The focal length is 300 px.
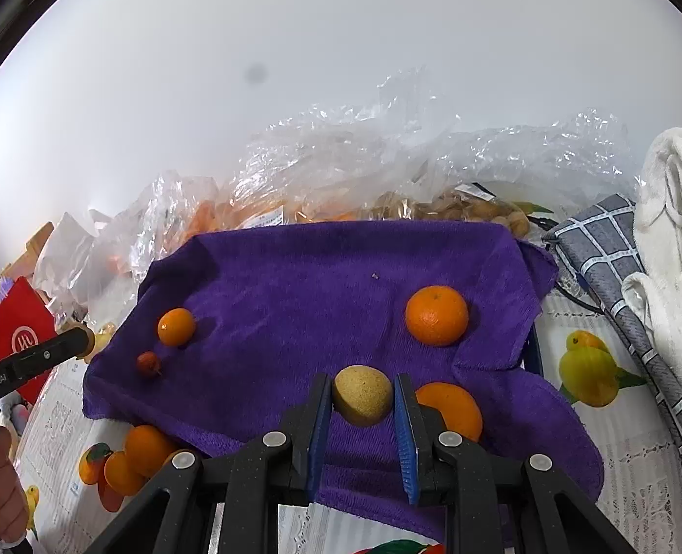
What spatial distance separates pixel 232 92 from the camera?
0.324m

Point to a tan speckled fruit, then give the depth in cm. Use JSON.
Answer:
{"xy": [362, 396], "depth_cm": 10.3}

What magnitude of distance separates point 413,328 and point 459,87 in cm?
27.3

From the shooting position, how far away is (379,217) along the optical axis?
0.278 metres

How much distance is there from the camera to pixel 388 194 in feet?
0.875

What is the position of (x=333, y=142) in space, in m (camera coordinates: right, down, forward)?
(-0.010, -0.141, 0.293)

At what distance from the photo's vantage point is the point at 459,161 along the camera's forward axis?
0.212 m

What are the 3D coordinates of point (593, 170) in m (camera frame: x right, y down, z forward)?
(0.196, -0.092, 0.164)

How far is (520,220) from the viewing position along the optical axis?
25.0cm

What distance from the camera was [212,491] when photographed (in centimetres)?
5.9

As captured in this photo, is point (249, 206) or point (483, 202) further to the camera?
point (249, 206)

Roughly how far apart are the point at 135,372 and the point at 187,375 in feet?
0.188

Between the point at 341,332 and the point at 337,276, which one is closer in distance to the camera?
the point at 341,332

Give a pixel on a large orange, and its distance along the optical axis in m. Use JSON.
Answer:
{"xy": [450, 409], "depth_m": 0.117}

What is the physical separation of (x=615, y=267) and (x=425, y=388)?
0.601 feet

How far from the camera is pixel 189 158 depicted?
0.398 meters

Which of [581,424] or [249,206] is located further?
[249,206]

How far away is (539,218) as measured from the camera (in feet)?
0.859

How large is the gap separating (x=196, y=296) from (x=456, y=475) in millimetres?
293
